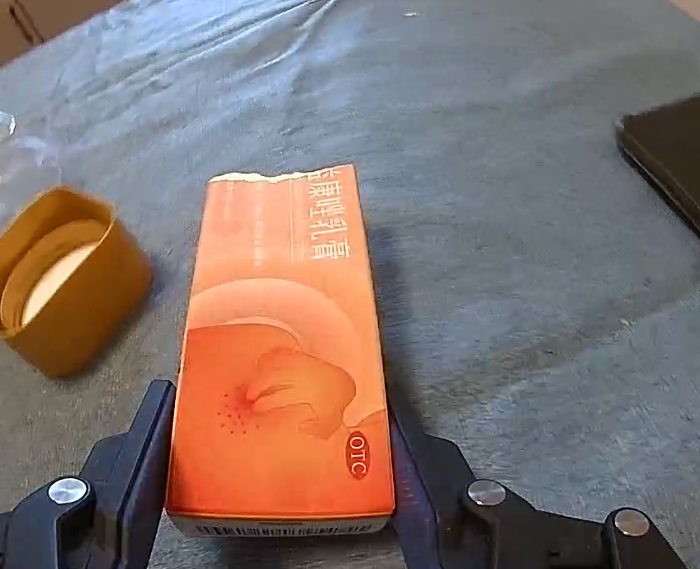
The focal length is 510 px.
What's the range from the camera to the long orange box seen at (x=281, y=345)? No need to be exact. 11cm
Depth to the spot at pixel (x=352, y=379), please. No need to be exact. 11cm
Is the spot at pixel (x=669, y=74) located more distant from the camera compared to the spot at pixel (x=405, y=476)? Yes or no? yes
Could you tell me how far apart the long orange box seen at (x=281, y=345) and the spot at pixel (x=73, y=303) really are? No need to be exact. 8cm
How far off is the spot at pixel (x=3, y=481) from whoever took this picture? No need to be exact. 14cm
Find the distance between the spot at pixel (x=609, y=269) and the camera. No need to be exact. 14cm
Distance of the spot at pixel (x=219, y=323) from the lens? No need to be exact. 12cm
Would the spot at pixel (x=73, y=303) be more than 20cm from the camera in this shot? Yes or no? no
